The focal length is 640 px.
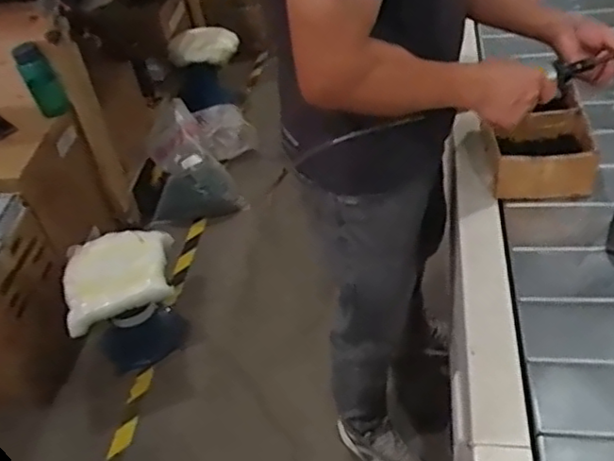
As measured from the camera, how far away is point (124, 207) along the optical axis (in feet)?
7.35

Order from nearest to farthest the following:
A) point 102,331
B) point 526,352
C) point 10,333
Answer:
1. point 526,352
2. point 10,333
3. point 102,331

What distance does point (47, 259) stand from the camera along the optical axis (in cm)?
179.7

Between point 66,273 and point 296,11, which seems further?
point 66,273

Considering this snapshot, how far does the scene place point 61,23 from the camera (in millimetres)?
1817

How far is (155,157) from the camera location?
2340mm

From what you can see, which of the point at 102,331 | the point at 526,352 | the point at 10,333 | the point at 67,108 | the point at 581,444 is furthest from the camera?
the point at 102,331

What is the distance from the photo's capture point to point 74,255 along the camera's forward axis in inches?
68.94

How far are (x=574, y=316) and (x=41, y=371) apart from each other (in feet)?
4.65

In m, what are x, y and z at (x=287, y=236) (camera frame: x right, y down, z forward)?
(-0.058, 0.018, 1.871)

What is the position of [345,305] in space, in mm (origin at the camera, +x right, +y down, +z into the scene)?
(72, 139, 1185)

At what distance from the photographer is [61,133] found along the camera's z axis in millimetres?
1926

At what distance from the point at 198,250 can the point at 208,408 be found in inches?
22.90

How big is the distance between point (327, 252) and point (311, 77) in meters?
0.41

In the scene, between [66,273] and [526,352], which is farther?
[66,273]

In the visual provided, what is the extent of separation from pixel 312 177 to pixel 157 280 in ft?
2.57

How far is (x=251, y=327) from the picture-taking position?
2013 mm

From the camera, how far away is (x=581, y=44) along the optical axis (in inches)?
39.58

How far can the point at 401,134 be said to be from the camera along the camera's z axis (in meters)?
1.03

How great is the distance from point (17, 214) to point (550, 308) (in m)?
1.32

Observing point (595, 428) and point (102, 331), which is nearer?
point (595, 428)

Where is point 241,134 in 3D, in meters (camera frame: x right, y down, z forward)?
(-0.278, -0.409, 2.723)

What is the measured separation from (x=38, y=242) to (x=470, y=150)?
122.7 centimetres
